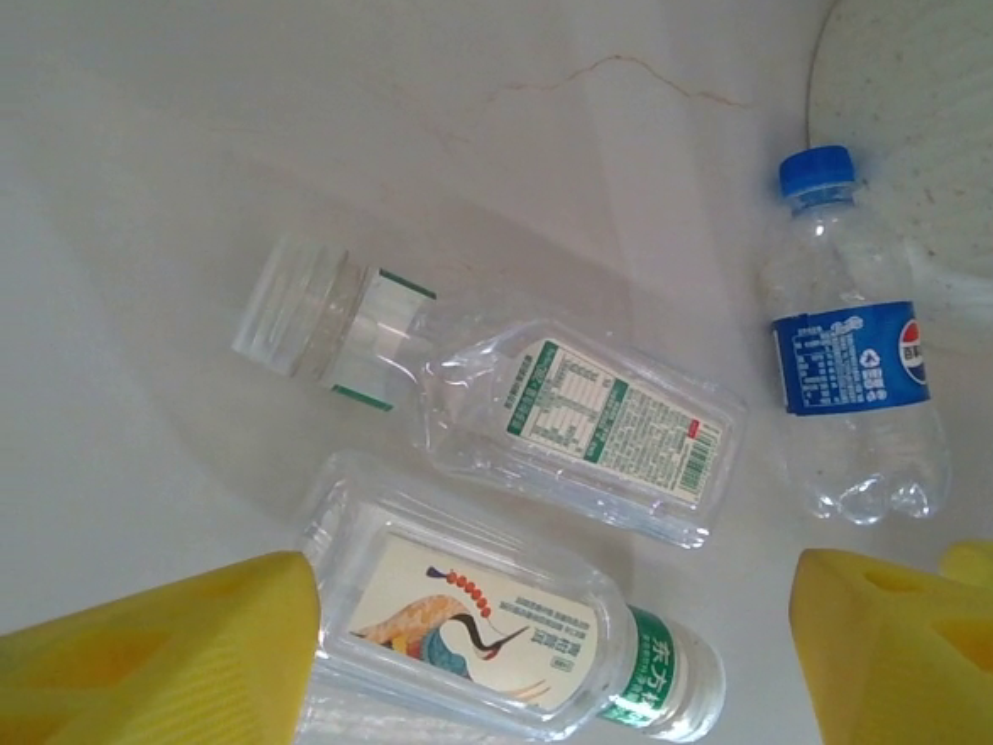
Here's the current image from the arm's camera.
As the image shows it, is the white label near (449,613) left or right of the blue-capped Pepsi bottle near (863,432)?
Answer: left
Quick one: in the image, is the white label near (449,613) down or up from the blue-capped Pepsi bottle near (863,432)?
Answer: down
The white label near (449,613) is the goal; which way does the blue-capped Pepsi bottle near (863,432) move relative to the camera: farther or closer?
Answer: closer
